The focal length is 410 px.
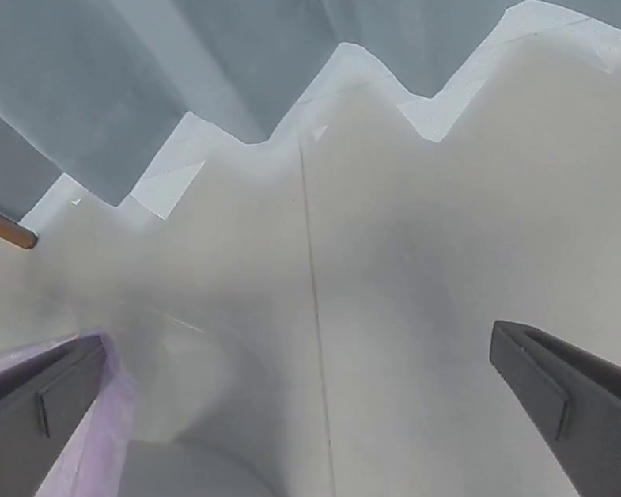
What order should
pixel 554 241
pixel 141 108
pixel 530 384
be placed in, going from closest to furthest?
pixel 530 384 < pixel 554 241 < pixel 141 108

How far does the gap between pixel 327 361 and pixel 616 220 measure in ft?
0.808

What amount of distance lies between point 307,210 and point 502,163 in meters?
0.179

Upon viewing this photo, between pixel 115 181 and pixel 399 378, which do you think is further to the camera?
pixel 115 181

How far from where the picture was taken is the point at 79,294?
0.455m

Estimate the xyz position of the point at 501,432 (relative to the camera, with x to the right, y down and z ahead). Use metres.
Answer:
(0.127, 0.130, 0.264)

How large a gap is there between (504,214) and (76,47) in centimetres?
39.4

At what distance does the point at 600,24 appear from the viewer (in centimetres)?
31.4

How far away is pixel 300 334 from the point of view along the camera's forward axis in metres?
0.347

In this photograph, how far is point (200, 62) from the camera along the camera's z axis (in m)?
0.312

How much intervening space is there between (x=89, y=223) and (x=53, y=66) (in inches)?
9.43

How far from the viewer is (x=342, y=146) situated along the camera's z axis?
39.1 cm

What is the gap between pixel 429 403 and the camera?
0.956ft

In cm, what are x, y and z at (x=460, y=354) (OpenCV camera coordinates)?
(10.6, 7.9, 29.2)

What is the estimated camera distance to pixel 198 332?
1.251ft

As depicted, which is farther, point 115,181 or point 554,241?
point 115,181

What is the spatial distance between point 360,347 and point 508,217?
0.153 metres

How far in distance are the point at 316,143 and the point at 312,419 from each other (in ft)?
0.828

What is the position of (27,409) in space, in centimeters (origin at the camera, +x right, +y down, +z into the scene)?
(-5.0, 3.2, 6.5)

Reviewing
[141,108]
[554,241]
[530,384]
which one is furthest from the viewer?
[141,108]

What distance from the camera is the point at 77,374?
0.277 feet

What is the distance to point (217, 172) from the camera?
44.0 cm

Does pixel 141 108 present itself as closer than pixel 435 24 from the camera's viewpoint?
No
